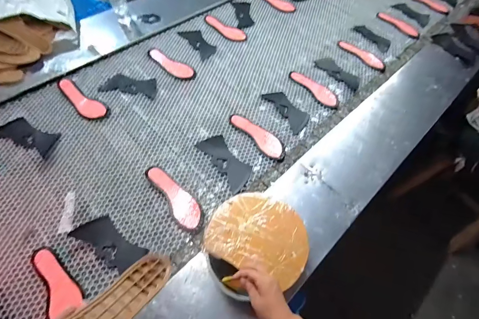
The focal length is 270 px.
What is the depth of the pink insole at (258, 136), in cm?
92.9
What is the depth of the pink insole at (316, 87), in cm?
107.2
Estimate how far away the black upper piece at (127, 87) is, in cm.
101.5
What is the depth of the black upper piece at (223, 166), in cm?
86.5
